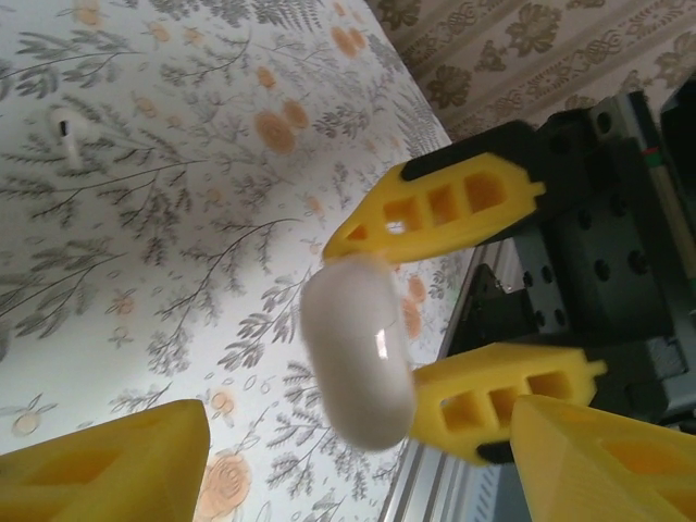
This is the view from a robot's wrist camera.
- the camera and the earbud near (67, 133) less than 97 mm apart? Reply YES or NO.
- NO
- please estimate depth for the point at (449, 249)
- 126 mm from the camera.
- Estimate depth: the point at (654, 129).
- 117 mm, roughly.
